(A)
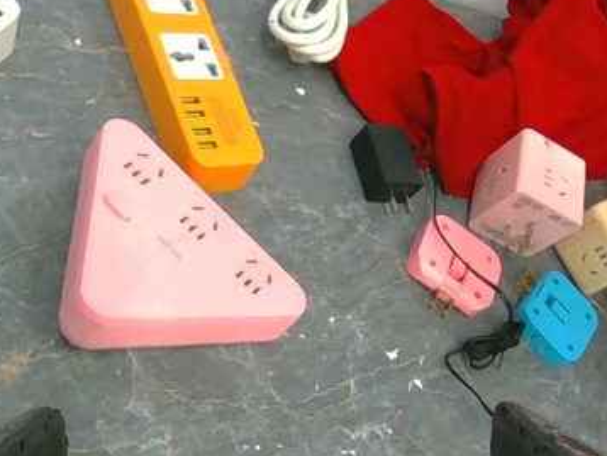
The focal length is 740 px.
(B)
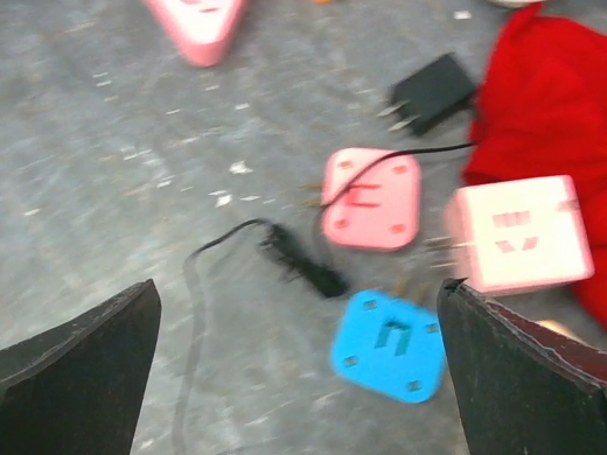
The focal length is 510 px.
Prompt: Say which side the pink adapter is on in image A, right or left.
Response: left

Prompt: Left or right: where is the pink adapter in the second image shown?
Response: right

